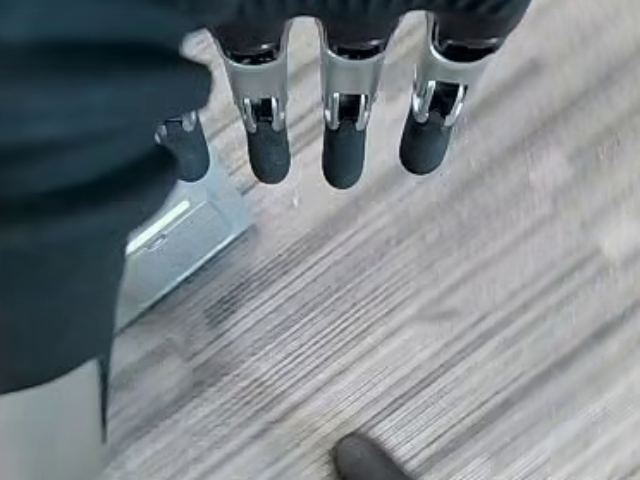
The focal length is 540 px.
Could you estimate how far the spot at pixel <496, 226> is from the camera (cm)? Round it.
59 centimetres.

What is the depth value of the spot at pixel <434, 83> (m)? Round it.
0.15 metres.

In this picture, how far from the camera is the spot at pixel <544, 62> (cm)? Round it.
65 centimetres.

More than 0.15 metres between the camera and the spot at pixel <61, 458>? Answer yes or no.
No.

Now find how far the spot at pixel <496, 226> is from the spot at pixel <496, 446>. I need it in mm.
231 millimetres.

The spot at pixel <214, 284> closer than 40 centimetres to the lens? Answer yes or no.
No.

